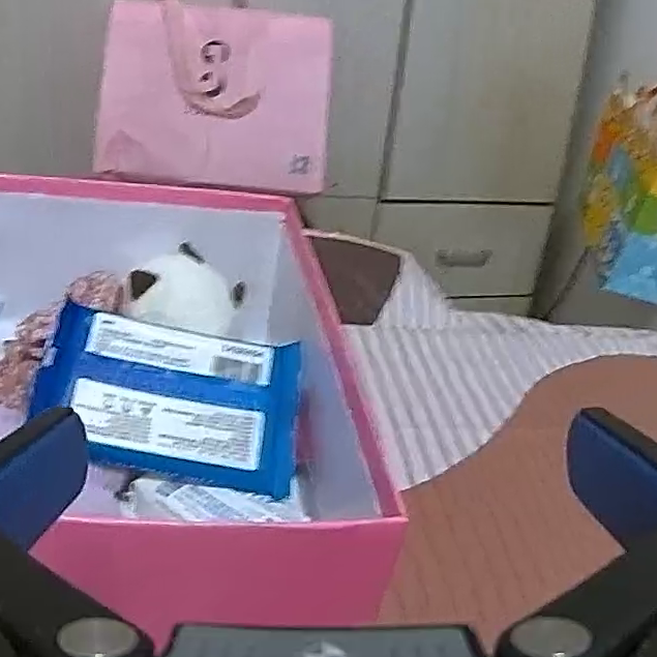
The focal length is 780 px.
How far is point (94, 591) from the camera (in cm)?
22.0
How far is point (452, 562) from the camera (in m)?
0.36
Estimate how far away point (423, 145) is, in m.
1.27
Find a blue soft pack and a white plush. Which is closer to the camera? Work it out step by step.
Blue soft pack: at (186, 407), depth ≈ 35.8 cm
White plush: at (175, 290), depth ≈ 44.1 cm
Comparison: 35.8 < 44.1
Closer to the camera: blue soft pack
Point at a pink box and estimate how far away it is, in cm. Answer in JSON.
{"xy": [13, 238], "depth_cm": 46.3}
